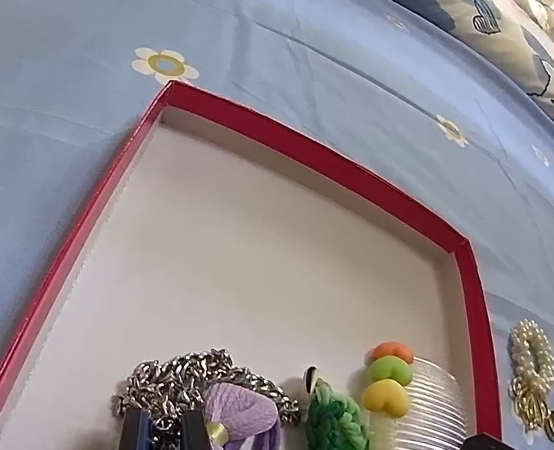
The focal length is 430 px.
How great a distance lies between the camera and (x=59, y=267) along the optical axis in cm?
12.2

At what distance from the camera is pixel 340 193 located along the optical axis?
25.8 cm

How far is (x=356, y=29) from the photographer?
1.675 ft

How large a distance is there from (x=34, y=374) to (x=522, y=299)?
361mm

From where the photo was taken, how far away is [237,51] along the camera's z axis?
32.8cm

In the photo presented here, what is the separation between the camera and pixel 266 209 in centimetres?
22.4

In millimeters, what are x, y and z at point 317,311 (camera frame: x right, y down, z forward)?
(20, 40, 199)

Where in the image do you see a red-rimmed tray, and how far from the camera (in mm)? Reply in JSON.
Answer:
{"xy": [475, 302], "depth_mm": 240}

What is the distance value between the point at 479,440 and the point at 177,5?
383 mm

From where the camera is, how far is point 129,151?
0.176 metres

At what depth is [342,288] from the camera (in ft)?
0.709

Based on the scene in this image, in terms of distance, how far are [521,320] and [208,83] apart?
296 mm

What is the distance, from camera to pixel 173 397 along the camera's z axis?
13.3cm

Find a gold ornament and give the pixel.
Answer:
[530,371]

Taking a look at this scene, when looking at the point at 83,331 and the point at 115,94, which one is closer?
the point at 83,331

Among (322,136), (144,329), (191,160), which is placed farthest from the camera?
(322,136)

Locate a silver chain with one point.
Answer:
[189,375]

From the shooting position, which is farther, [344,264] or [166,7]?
[166,7]

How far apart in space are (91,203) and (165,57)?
6.98 inches

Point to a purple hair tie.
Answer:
(243,423)

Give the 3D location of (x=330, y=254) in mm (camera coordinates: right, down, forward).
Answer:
(29, 15, 227)

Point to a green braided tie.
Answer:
(333, 447)
